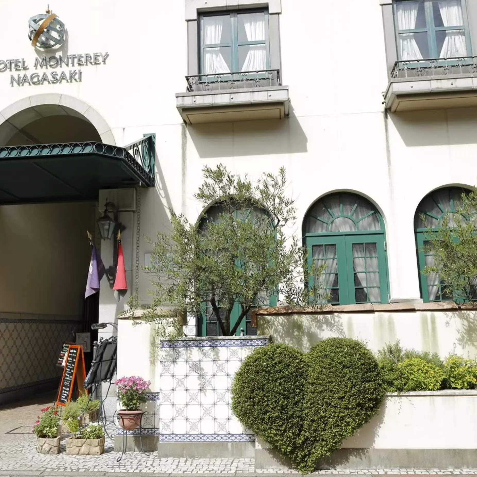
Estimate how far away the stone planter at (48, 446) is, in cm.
768.0
